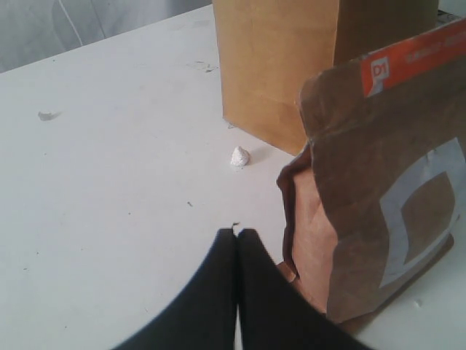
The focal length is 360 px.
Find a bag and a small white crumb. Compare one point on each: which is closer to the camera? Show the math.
Bag: at (374, 189), depth ≈ 16.1 cm
Small white crumb: at (240, 157), depth ≈ 35.0 cm
Compare the depths: 16.1 < 35.0
Closer to the camera: bag
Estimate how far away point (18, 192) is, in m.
0.377
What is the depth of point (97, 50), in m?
0.645
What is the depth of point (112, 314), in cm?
26.0
